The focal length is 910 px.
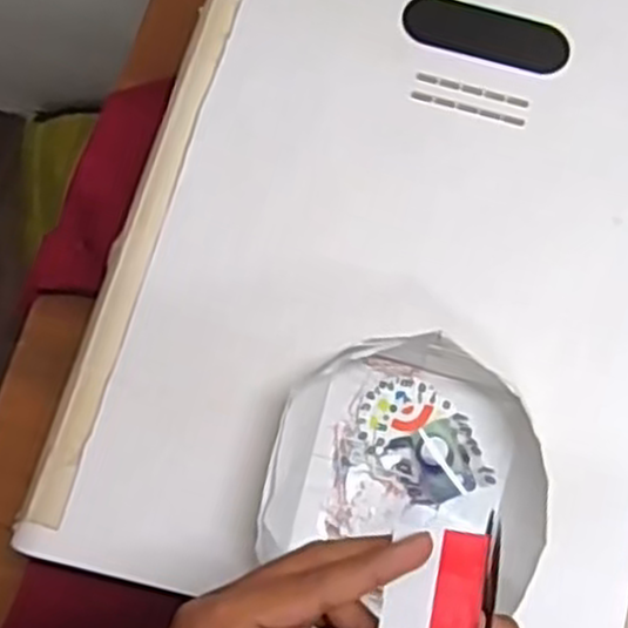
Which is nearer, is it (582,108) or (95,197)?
(582,108)

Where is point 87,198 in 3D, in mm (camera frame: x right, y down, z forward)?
(-190, -98, 799)

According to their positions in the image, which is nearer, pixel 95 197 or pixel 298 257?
pixel 298 257

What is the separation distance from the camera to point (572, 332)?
1.968 ft

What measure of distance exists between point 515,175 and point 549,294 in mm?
88

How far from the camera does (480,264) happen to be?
0.617 m

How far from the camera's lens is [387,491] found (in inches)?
21.86

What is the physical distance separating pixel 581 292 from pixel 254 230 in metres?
0.227

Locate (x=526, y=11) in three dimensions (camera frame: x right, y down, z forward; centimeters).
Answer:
(15.6, -22.3, 65.6)

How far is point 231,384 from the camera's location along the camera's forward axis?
59.9cm

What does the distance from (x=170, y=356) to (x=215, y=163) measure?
13.6cm

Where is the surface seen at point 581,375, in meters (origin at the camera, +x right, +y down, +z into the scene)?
(0.179, 0.041, 0.591)

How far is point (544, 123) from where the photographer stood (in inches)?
24.89

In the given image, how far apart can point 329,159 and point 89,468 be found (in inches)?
10.15

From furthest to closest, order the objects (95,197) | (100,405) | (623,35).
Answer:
(95,197)
(623,35)
(100,405)

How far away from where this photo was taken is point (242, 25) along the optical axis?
66.1cm

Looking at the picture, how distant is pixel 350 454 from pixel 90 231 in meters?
0.347

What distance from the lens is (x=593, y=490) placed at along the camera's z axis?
1.868ft

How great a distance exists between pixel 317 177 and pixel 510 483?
245 mm

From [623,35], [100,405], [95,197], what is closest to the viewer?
[100,405]

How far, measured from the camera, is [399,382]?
1.880 feet

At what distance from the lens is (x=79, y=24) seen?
1918 millimetres
